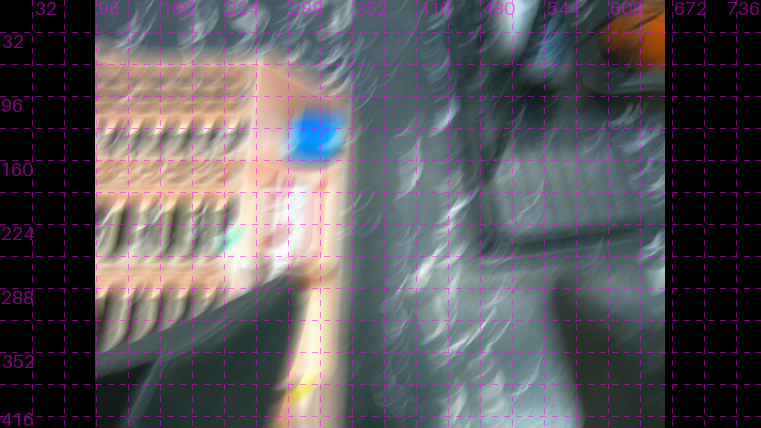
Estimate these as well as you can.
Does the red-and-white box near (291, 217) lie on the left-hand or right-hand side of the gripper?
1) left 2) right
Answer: 1
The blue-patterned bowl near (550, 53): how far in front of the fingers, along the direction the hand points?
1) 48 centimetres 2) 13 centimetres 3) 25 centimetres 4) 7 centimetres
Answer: 3
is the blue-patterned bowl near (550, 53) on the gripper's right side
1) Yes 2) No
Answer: 1
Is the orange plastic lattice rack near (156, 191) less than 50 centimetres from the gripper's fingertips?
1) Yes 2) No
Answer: 1
